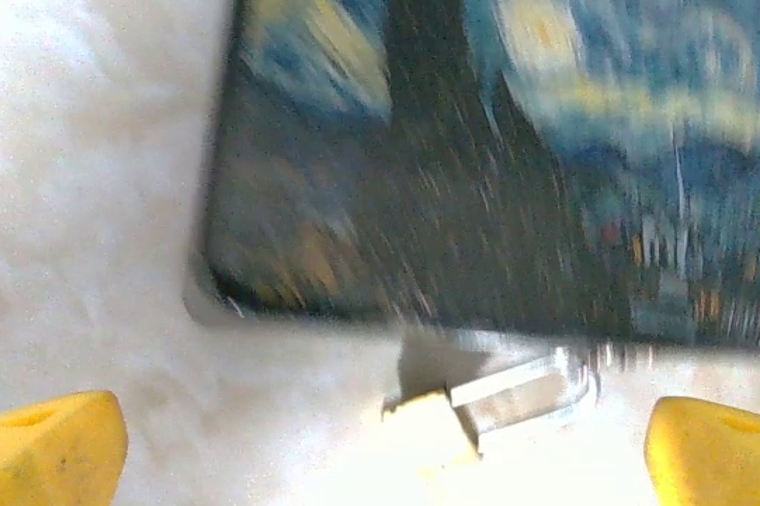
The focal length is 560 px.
Prompt: What planar move lines the claw up with the box located at column 502, row 90, no forward motion? Answer in a sentence.
Response: The horizontal and vertical correction to target the box located at column 502, row 90 is 1.3 inches to the right and 1.5 inches up.

Prompt: For alignment with the padlock located at column 431, row 426, what lateral step should the arm take? Answer in a sentence.
Response: The lateral move that lines the hand up with the padlock located at column 431, row 426 is 0.7 inches to the right.

Prompt: How far away from the viewer does the box located at column 502, row 90 sit? Answer in a sentence.
Response: The camera is separated from the box located at column 502, row 90 by 6.0 inches.

Prompt: Vertical misalignment, gripper frame, to the padlock located at column 431, row 426: how much and which way? Answer in a sentence.
Response: In the gripper's frame, the padlock located at column 431, row 426 sits relative to its pointing line, up or down, at 3.6 inches down.

